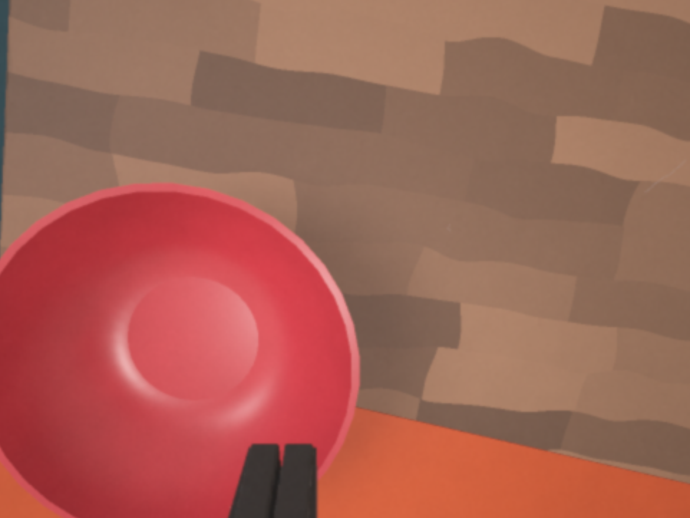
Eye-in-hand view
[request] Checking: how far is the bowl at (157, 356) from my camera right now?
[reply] 23.8 cm.
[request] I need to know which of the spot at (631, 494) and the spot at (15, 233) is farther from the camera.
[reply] The spot at (631, 494).
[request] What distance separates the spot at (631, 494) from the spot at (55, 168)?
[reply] 34.4 cm.
